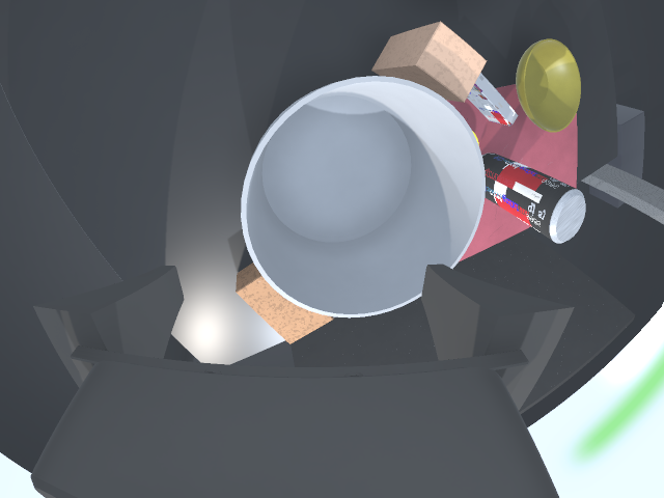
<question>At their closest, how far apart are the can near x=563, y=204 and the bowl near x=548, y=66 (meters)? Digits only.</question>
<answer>0.052</answer>
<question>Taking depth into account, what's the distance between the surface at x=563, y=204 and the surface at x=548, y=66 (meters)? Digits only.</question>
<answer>0.209</answer>
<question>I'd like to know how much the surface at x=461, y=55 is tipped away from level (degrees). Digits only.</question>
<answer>0</answer>
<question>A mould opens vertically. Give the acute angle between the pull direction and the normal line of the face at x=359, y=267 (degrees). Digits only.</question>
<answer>83</answer>
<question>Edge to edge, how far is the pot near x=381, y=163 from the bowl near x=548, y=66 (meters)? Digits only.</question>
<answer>0.126</answer>
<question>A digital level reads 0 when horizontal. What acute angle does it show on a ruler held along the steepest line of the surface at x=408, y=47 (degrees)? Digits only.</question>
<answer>90</answer>
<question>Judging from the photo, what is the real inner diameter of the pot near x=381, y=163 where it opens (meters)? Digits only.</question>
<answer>0.173</answer>
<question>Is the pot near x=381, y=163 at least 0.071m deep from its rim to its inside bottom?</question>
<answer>yes</answer>
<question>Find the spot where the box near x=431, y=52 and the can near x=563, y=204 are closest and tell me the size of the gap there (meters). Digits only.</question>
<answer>0.109</answer>
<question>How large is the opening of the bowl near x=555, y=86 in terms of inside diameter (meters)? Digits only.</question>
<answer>0.107</answer>
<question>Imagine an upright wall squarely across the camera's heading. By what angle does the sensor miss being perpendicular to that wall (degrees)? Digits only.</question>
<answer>31</answer>
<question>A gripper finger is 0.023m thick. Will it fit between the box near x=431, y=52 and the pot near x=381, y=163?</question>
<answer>no</answer>
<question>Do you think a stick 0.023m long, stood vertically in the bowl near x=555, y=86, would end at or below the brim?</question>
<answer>yes</answer>
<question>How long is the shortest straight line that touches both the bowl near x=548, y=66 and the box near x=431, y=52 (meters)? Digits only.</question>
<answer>0.095</answer>
